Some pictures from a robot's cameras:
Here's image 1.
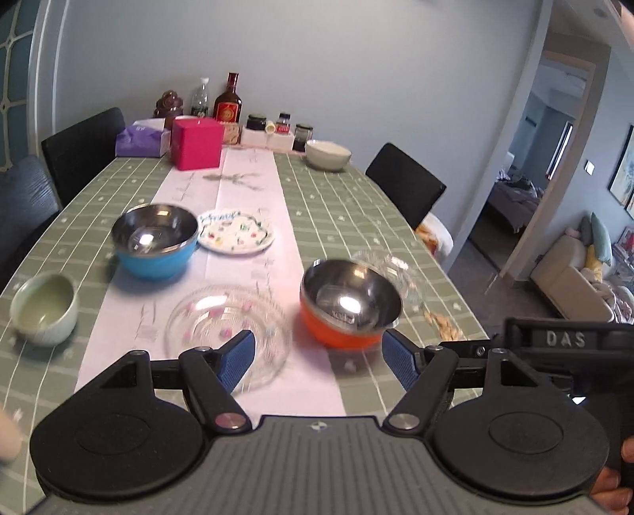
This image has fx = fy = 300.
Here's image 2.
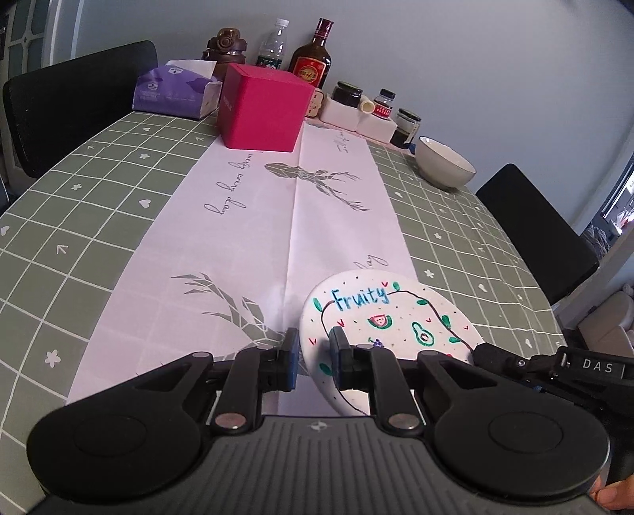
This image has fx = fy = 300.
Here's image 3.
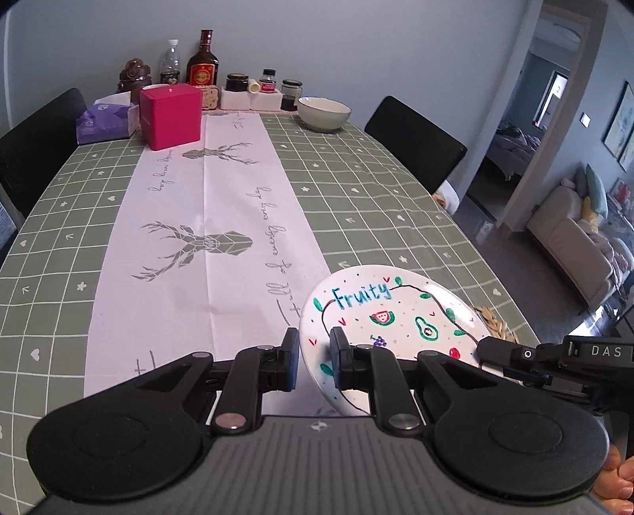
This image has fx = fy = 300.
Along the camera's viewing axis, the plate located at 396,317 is 19.2 cm out.
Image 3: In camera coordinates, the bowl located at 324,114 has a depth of 68.4 cm.
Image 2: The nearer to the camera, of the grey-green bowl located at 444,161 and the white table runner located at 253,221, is the white table runner.
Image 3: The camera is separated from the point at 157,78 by 65.5 cm.
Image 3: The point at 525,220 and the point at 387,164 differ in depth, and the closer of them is the point at 387,164.
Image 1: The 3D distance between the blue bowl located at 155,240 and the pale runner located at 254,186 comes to 34.7 cm.
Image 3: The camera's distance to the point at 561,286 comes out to 181.5 cm.
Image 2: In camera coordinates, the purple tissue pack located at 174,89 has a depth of 40.1 cm.
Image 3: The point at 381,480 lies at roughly 4.2 cm from the camera.
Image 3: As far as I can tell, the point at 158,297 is 28.8 cm from the camera.
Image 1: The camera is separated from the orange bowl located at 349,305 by 37.8 cm.
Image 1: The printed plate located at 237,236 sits 48.8 cm from the camera.
